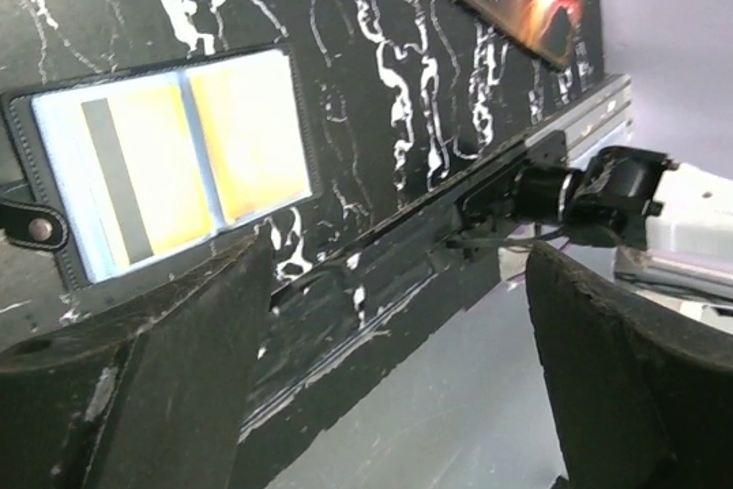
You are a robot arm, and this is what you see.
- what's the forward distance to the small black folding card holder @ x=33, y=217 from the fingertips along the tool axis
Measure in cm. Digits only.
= 4.9
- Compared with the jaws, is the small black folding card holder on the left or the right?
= left
